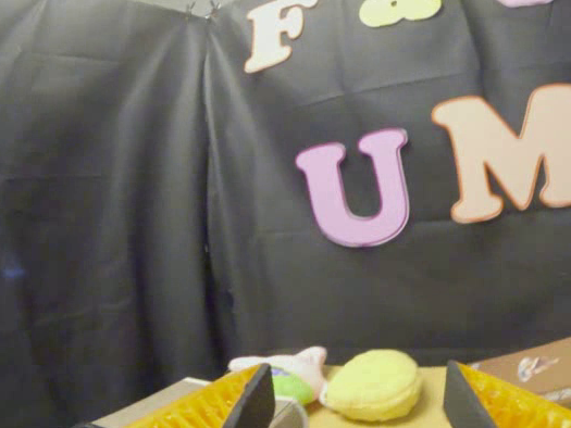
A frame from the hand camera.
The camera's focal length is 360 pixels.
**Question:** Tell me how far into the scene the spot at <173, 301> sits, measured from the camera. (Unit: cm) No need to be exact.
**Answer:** 99 centimetres.

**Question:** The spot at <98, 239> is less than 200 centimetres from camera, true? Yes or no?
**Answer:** Yes.

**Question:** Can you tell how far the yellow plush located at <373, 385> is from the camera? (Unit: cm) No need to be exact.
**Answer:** 48 centimetres.

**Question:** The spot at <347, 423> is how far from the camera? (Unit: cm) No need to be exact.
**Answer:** 49 centimetres.

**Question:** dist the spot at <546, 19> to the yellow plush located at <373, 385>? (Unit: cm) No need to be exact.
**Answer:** 100 centimetres.

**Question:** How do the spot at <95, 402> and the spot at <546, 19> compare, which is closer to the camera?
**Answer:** The spot at <546, 19>.

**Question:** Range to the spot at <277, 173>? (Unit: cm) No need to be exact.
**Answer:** 105 centimetres.

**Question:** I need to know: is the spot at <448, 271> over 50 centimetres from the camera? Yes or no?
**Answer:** Yes.

